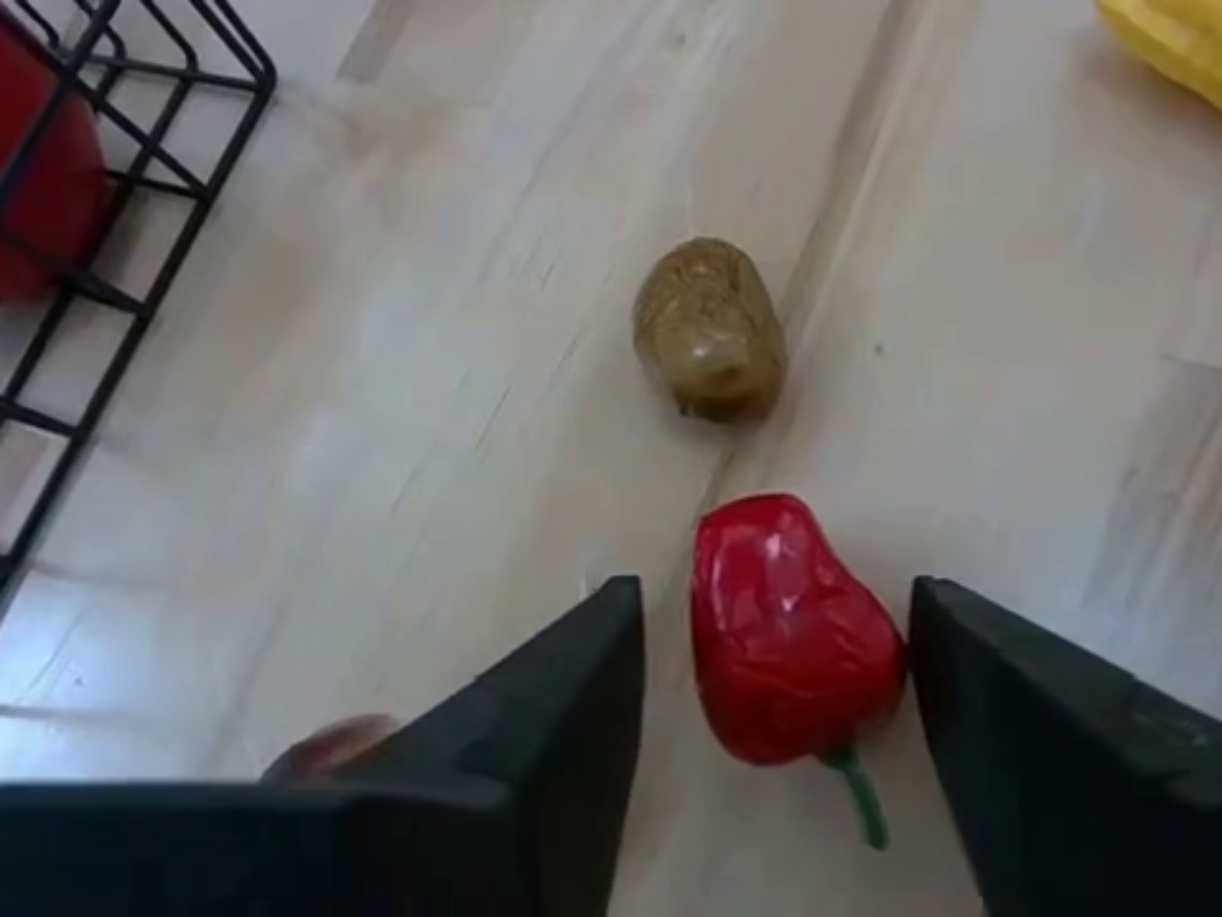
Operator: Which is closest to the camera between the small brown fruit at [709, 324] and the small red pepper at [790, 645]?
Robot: The small red pepper, it seems.
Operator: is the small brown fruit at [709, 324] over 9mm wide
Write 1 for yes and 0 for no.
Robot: 1
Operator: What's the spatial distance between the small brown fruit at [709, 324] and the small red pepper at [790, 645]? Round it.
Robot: Around 2in.
